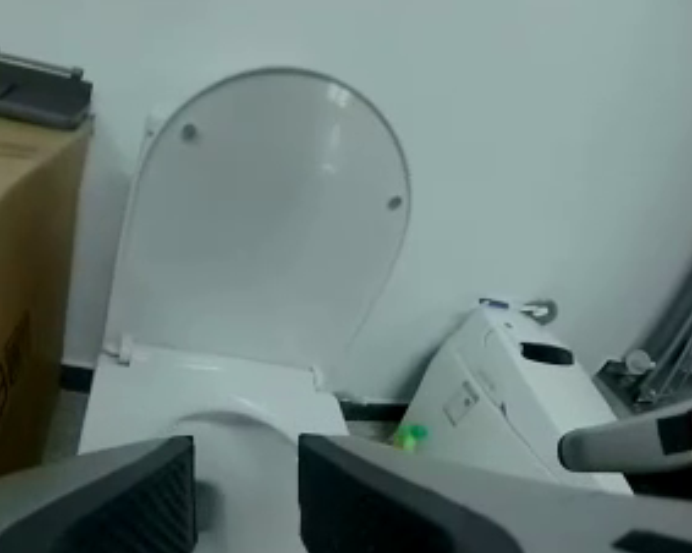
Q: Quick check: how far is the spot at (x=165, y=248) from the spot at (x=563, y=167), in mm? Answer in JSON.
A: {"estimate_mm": 965}
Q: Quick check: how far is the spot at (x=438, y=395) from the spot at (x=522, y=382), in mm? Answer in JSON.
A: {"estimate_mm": 230}
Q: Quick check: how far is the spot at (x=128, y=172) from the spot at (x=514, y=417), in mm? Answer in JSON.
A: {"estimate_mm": 899}
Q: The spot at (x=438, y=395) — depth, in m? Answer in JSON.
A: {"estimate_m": 0.953}
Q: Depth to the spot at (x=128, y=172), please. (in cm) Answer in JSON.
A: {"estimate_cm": 53.2}
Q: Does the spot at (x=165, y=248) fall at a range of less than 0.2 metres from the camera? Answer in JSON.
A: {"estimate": false}
